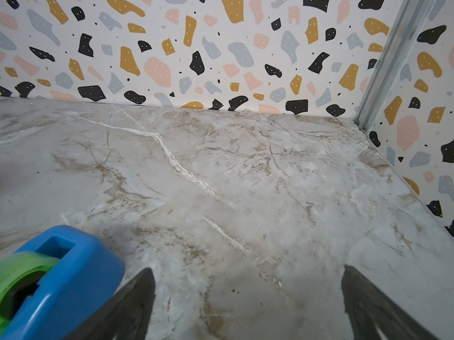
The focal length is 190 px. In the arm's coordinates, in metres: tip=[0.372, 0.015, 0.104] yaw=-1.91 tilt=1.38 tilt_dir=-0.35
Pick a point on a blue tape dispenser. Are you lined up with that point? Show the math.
Blue tape dispenser: pixel (54, 279)
Spot straight below the gripper: (242, 335)
Offset right in the picture ≈ -0.122 m
Offset up in the picture ≈ 0.010 m
Picture right, in the arm's axes = (cos(yaw), sin(yaw)) = (cos(-1.91), sin(-1.91)) = (-0.333, -0.943)
Picture up, in the arm's axes = (-sin(yaw), cos(yaw)) = (0.943, -0.333)
Move = offset right · picture right + offset up · picture up = -0.122 · (-0.333, -0.943) + 0.010 · (0.943, -0.333) = (0.050, 0.112) m
Target = tip + move = (0.372, 0.015) + (0.050, 0.112) = (0.422, 0.127) m
Length of the move = √(0.050² + 0.112²) = 0.123 m
Lined up (within 0.02 m)? 0.123 ≥ 0.02, so no
